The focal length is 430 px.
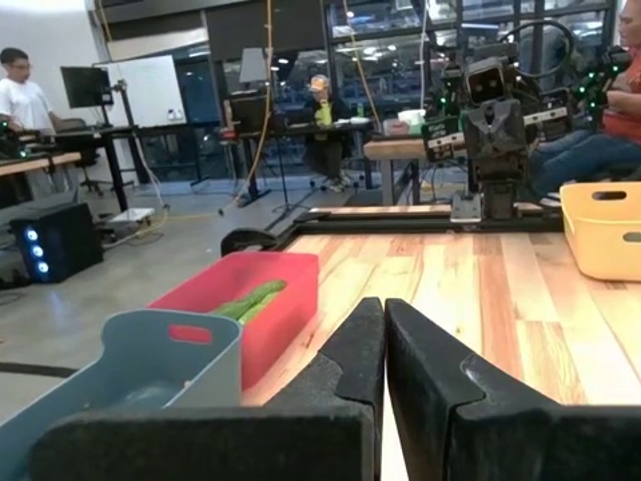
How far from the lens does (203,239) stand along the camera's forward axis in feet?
11.895

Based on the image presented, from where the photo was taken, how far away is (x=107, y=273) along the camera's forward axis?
3.122 m

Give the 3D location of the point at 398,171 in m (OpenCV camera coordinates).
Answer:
(0.515, -0.451, 2.826)

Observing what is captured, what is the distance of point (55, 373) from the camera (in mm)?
1950

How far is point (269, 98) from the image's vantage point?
357.8 centimetres

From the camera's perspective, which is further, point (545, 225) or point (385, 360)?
point (545, 225)

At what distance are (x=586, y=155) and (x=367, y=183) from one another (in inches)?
80.17

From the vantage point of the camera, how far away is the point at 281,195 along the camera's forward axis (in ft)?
14.826

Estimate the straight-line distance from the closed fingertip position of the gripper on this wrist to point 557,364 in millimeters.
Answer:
337

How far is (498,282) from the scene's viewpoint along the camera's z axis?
1.753ft

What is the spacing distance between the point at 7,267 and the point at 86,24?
2717mm

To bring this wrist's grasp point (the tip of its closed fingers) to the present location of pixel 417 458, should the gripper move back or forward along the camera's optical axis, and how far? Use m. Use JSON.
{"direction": "back", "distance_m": 0.034}

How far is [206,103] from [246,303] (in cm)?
411.2

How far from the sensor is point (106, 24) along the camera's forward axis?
4347mm

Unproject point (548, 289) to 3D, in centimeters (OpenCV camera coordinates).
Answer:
(27.1, 5.8, 49.8)

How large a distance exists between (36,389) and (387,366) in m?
2.214

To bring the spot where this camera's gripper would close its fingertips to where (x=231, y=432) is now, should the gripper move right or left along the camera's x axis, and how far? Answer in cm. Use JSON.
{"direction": "left", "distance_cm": 2.3}

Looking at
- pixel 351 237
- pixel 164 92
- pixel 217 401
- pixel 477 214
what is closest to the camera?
pixel 217 401

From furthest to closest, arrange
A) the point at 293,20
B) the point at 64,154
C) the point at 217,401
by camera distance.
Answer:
the point at 293,20
the point at 64,154
the point at 217,401

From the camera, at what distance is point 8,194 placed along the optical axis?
334.7cm

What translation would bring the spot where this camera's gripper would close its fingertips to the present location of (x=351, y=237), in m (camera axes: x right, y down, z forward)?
(0.042, -0.026, 0.670)

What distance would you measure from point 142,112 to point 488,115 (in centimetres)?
410.5

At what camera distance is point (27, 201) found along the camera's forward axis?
342.2 centimetres

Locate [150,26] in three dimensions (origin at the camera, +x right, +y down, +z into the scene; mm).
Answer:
(-1641, -2073, 4264)

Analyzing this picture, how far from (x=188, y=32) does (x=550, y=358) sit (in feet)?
15.036

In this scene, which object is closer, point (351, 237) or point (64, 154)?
point (351, 237)
